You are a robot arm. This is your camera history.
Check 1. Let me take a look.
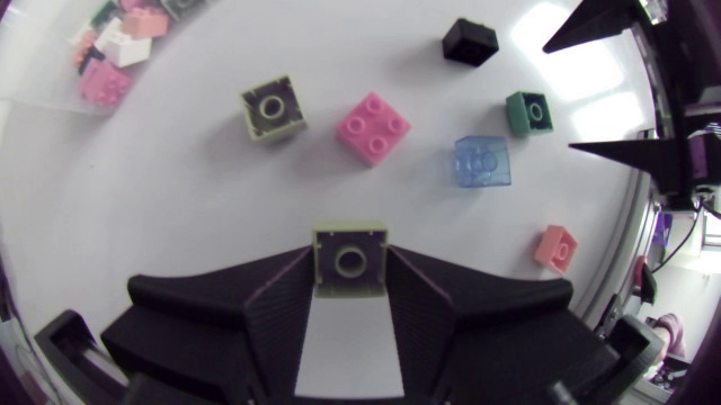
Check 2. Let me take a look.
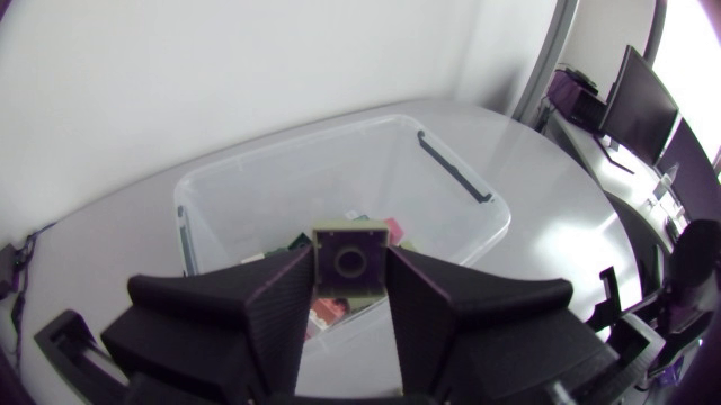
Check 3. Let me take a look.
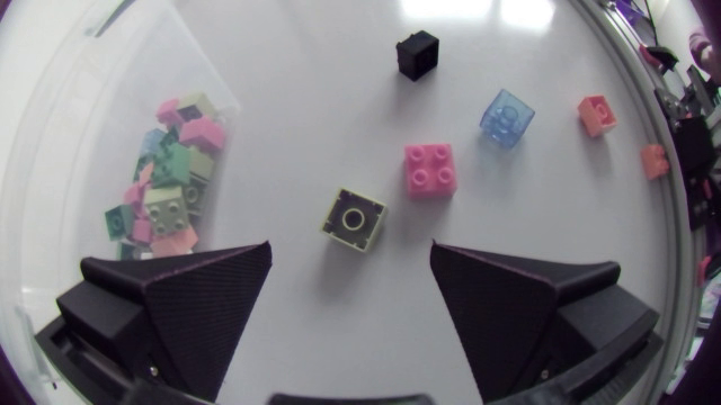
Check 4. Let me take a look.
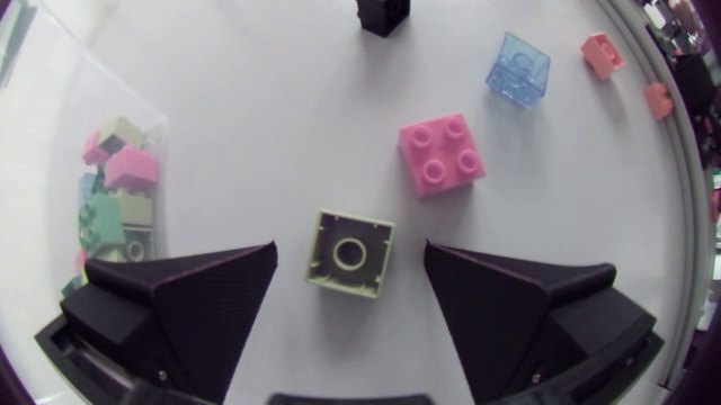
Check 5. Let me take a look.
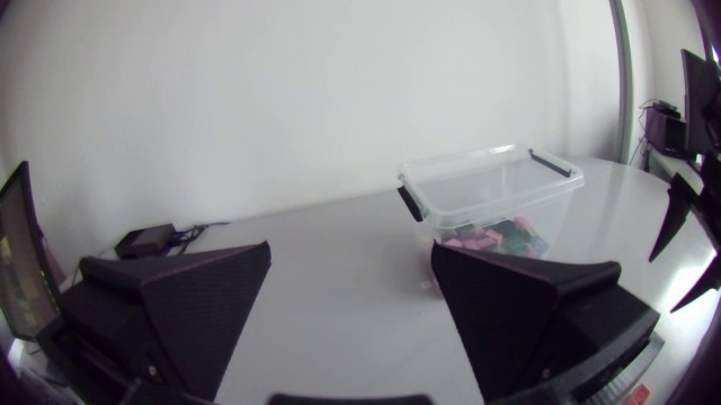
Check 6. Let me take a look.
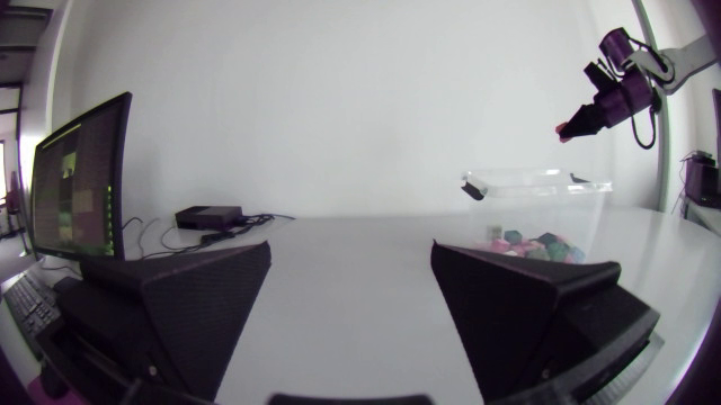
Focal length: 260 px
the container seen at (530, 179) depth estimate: 45.4 centimeters.
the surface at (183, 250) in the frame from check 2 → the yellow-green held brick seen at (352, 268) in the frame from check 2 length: 14.8 centimeters.
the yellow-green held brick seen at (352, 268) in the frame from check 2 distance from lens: 10.7 centimeters.
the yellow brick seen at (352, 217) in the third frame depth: 15.6 centimeters.
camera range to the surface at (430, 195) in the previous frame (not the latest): 44.3 centimeters.
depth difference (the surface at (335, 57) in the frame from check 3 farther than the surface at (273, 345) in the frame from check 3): 7.0 centimeters.
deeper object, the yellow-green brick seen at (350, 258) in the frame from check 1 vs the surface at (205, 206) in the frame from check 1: The surface at (205, 206) in the frame from check 1.
